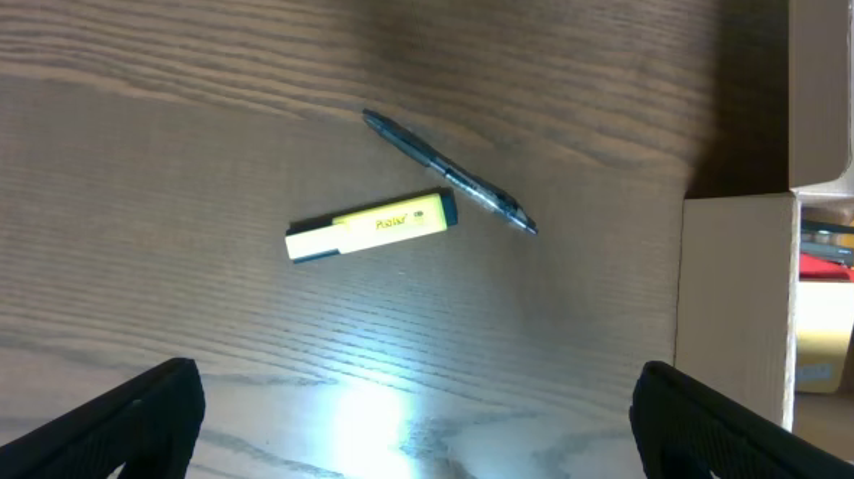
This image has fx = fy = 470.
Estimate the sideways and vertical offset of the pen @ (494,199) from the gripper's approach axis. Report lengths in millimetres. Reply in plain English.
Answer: It's 56 mm right and 57 mm down.
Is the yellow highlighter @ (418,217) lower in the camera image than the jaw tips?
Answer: No.
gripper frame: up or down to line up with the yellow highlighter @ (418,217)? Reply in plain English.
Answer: It's down.
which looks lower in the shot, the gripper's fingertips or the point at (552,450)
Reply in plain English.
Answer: The point at (552,450) is lower in the shot.
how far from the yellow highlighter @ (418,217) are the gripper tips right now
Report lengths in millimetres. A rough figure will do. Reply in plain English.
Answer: 225 mm, roughly.
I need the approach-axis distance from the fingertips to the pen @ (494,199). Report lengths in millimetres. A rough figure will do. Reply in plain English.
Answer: 225 mm from the fingertips.
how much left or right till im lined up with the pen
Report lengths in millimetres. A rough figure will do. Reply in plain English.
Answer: Probably 56 mm right.
